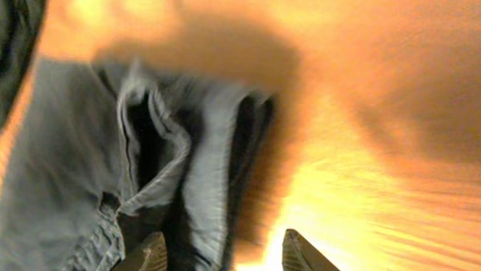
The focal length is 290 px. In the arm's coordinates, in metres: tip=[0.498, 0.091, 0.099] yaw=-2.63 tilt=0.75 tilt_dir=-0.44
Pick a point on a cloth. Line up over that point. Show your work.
Cloth: pixel (139, 138)
Where the gripper would land: (301, 225)
Error right in the image ≈ -0.067 m
Error up in the image ≈ 0.050 m
Image right, in the arm's axes = (cos(yaw), sin(yaw)) = (cos(-2.63), sin(-2.63)) = (-0.872, -0.490)
Image up, in the arm's axes = (-sin(yaw), cos(yaw)) = (0.490, -0.872)
Move = error right × image right + error up × image up = -0.067 × (-0.872, -0.490) + 0.050 × (0.490, -0.872) = (0.083, -0.011) m
Goal = tip + move = (0.498, 0.091) + (0.083, -0.011) = (0.581, 0.080) m
Length of the move = √(0.083² + (-0.011)²) = 0.084 m
Lined up before the move (within 0.02 m)? 0.084 ≥ 0.02, so no
